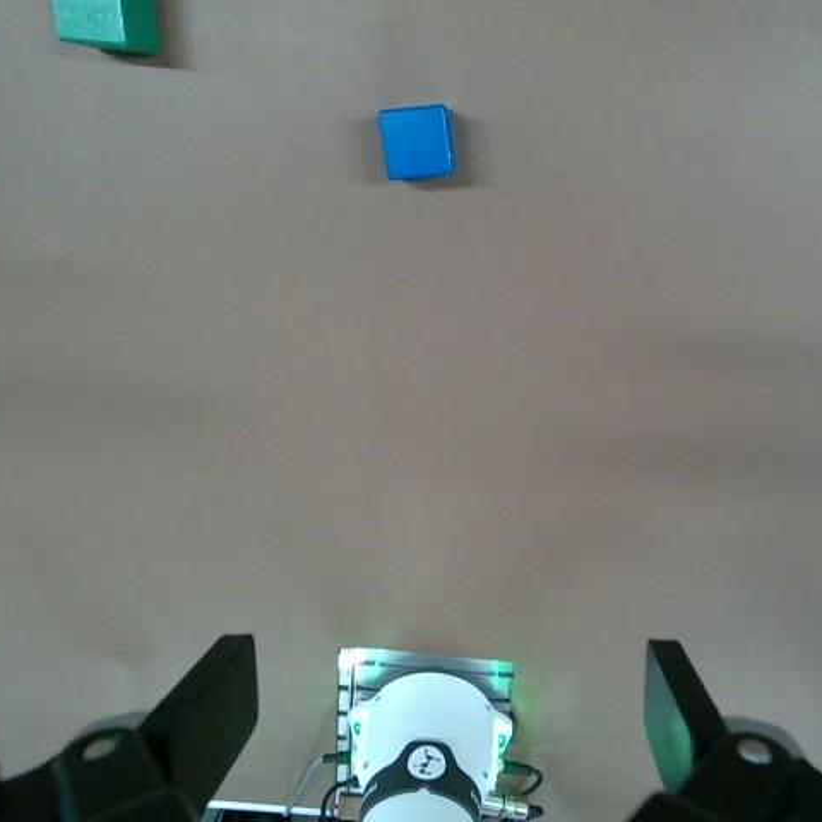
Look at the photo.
Planning a pinch grasp: is the blue block narrower than the 3 cm finger gap?
Answer:
no
What's the z-distance of the blue block from the camera? Roughly is fine.
Answer:
about 49 cm
